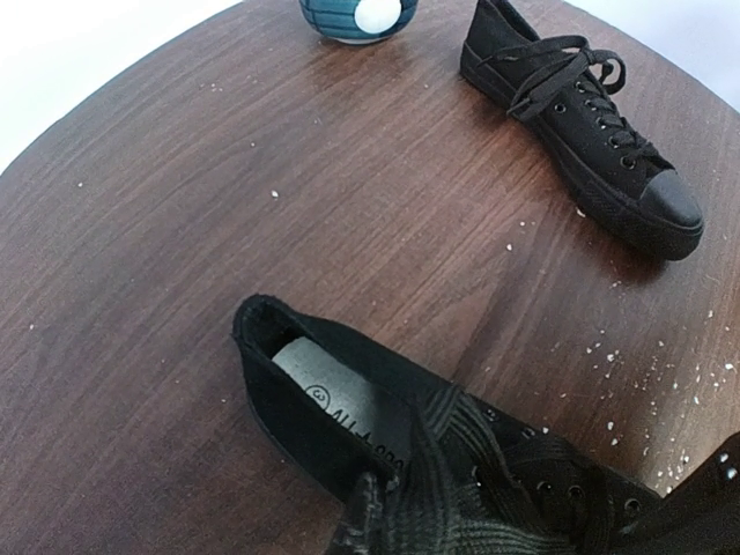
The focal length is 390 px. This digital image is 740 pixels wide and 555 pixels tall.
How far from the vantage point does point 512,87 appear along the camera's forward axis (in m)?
0.25

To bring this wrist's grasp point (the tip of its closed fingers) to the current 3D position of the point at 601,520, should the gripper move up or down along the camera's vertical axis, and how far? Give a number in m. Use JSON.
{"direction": "down", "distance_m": 0.042}

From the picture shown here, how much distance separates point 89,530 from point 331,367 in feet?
0.58

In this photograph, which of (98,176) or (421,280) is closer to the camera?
(421,280)

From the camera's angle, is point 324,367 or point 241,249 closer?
point 324,367

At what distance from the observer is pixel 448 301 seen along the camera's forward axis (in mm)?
212

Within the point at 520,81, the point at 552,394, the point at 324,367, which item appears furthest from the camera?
the point at 520,81

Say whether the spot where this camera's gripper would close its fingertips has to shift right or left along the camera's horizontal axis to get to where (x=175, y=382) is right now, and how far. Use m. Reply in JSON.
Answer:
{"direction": "left", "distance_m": 0.113}

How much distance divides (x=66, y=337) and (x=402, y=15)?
360mm

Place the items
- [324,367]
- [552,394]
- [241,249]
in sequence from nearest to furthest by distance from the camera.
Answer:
[324,367] < [552,394] < [241,249]

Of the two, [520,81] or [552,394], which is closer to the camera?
[552,394]

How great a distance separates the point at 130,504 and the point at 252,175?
0.716ft

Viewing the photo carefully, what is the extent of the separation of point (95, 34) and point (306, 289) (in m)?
0.39

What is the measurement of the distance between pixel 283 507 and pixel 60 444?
0.15m

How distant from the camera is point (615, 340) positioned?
0.20 metres

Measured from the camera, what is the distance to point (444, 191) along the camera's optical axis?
0.24 meters

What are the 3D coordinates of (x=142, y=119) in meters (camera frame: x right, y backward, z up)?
(-0.209, -0.277, 0.149)

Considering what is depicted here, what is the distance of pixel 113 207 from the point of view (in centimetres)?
23.6

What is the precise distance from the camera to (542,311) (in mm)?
211

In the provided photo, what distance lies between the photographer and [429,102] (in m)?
0.28

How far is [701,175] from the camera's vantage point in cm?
27.3

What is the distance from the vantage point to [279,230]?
229 mm

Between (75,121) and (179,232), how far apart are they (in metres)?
0.23

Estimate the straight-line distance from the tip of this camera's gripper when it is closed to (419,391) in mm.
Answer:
54

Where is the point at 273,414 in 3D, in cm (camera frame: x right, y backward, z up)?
(-4.3, -14.7, -5.0)

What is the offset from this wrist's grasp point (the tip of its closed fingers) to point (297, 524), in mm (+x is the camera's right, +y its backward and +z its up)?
(-41, -68, -60)

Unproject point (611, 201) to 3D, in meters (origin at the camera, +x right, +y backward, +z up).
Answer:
(0.150, -0.218, 0.057)
